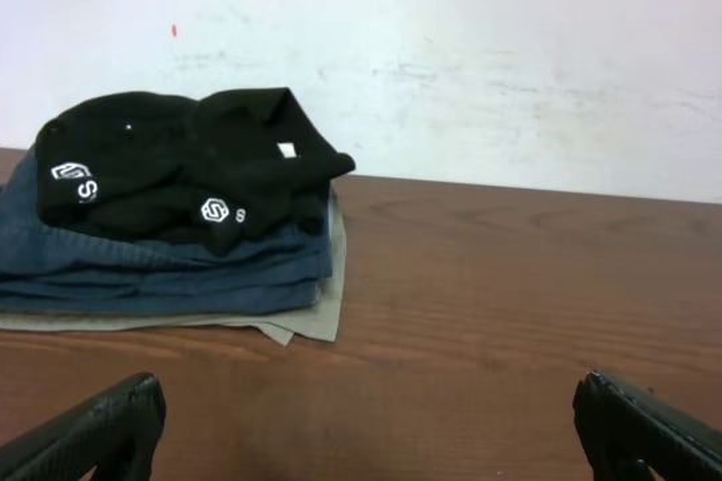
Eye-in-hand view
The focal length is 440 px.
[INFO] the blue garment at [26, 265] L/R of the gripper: left
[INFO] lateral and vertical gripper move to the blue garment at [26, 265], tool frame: left by 22.7 cm, then down by 6.6 cm
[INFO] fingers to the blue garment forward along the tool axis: 17.5 cm
